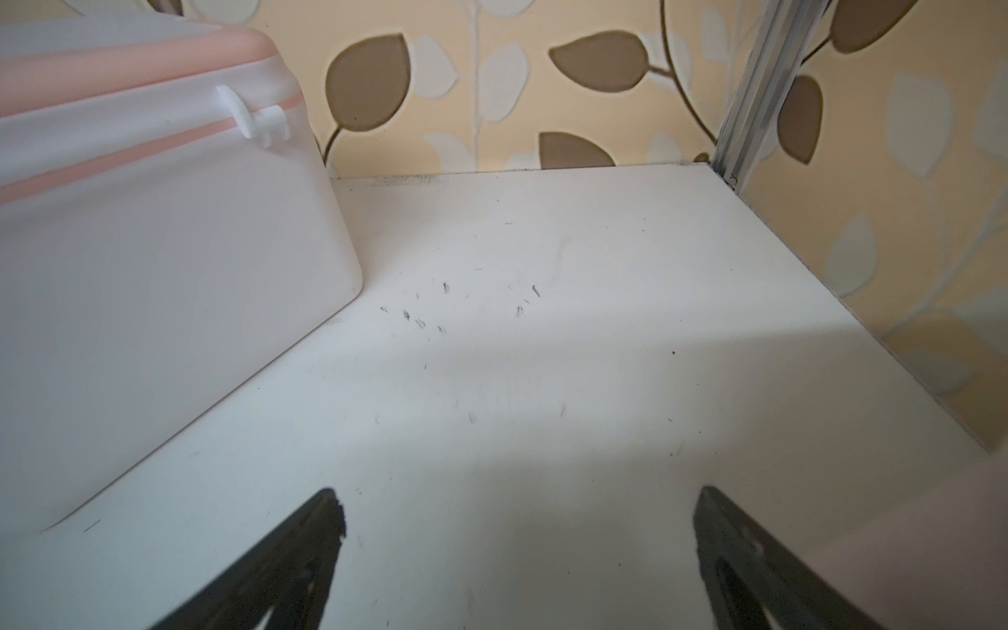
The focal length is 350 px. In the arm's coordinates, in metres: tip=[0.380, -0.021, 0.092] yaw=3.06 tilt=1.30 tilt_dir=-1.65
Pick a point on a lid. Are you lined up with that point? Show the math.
Lid: at (100, 53)
Spot straight below the gripper: (517, 590)
Gap right in the image ~ -0.160 m
Gap up in the image ~ 0.125 m
Image right, in the arm's axes = (cos(yaw), sin(yaw)) = (cos(3.06), sin(3.06)) = (-0.997, 0.082)
Image up, in the arm's axes = (-sin(yaw), cos(yaw)) = (-0.082, -0.997)
Move = gap right * image right + gap up * image up = -0.160 * (-0.997, 0.082) + 0.125 * (-0.082, -0.997) = (0.149, -0.138) m
Target = tip + move = (0.380, -0.021) + (0.149, -0.138) = (0.529, -0.159) m
Distance to move = sqrt(0.149**2 + (-0.138)**2) = 0.203 m
Lined up (within 0.02 m)? 0.203 >= 0.02, so no
